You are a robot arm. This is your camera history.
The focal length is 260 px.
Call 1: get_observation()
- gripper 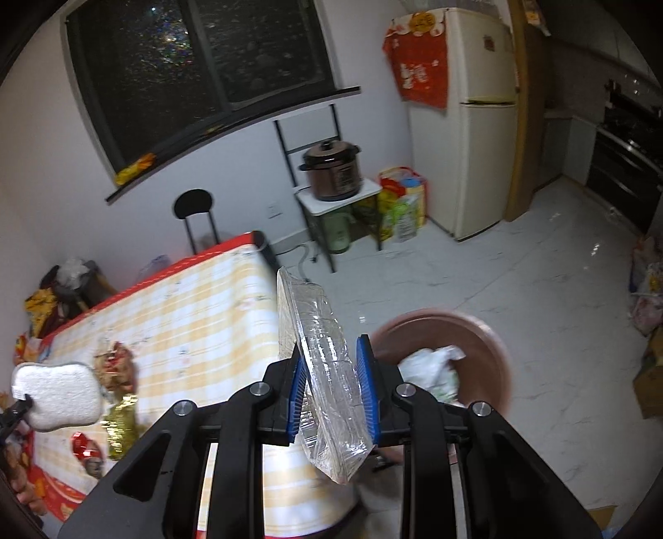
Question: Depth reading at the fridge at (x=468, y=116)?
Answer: 88.1 centimeters

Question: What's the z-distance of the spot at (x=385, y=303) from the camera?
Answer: 127.9 centimeters

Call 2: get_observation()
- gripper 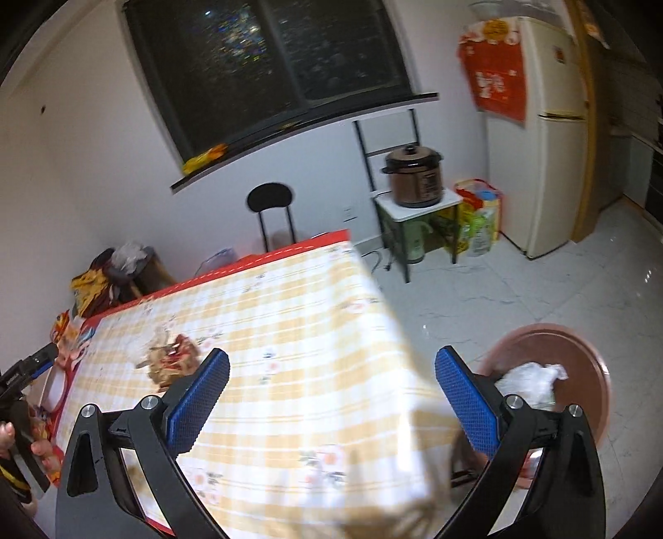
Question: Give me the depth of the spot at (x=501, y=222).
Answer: 136.0 centimeters

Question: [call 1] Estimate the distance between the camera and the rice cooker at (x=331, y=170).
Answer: 108.2 centimeters

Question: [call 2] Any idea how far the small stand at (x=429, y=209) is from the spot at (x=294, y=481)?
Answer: 115.6 centimeters

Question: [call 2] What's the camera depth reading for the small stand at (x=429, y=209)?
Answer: 110.7 centimeters

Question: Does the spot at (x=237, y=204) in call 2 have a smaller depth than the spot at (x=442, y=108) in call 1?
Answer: no

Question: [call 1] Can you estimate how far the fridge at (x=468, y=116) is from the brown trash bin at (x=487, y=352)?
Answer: 108.3 centimeters

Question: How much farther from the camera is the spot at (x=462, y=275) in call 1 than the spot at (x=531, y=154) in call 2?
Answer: 42.6 centimeters

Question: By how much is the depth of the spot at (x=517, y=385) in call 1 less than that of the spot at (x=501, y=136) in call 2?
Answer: 21.2 centimeters

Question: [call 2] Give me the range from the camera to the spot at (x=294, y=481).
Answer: 23.3 centimeters

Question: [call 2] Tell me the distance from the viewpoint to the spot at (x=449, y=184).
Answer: 146.8 centimeters

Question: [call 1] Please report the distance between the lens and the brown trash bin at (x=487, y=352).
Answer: 34.8 centimeters

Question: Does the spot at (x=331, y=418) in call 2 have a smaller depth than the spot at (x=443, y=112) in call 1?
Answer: yes

